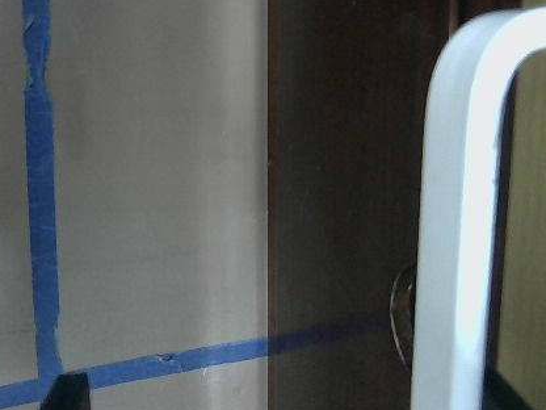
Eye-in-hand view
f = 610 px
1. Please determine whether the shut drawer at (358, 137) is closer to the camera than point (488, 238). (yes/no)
No.
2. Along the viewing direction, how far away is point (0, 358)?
Approximately 9 inches.
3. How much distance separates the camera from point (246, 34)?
Approximately 10 inches.
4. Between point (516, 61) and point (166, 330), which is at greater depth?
Point (166, 330).
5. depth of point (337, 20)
Approximately 8 inches.
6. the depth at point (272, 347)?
Approximately 11 inches.
